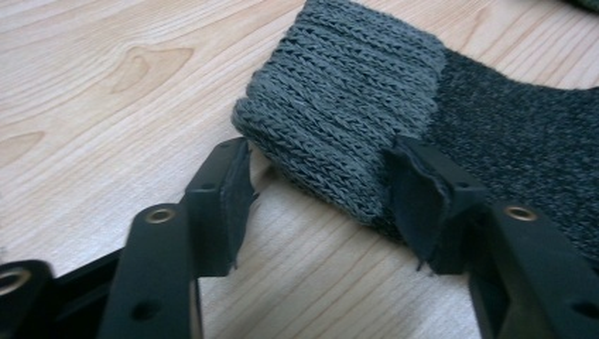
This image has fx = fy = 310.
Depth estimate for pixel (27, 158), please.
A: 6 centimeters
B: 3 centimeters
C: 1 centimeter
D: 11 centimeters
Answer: D
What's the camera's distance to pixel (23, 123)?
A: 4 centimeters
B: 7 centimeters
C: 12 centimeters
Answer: C
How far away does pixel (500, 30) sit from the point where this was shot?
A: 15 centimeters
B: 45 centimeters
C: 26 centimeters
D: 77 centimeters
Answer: A
